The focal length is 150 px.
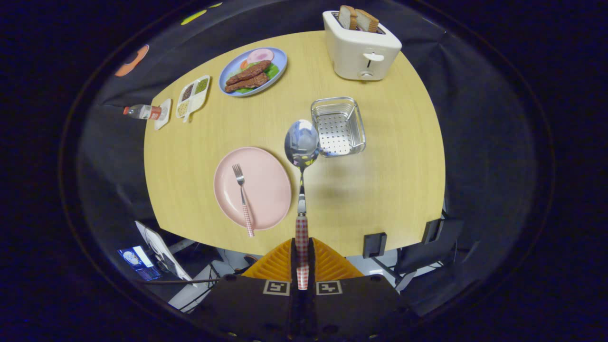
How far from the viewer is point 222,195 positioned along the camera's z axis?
33.2 cm

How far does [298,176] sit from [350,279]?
26.8 cm

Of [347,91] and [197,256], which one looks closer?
[347,91]

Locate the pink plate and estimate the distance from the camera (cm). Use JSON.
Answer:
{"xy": [270, 190], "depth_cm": 32.5}

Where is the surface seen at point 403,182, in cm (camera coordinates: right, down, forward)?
(21.1, 2.1, 29.1)

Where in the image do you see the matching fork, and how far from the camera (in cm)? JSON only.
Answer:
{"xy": [244, 199], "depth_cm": 32.5}

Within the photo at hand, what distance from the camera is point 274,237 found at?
0.343m

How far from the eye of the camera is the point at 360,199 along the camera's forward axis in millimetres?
307

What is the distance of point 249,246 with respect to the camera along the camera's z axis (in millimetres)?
360

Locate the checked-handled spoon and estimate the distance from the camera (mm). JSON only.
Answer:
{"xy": [302, 142], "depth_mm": 169}

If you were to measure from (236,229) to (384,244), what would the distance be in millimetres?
382

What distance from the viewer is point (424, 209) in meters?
0.288

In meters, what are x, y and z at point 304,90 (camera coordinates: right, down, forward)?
(-0.009, -0.222, 0.305)

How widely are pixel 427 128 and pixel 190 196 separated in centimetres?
70.5

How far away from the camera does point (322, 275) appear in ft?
0.250

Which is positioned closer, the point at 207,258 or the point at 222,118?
the point at 222,118

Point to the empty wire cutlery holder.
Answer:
(338,127)

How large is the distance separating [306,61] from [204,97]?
0.315m

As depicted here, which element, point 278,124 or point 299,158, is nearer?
point 299,158

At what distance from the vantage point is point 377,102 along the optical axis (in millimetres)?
284

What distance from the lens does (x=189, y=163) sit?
0.363m
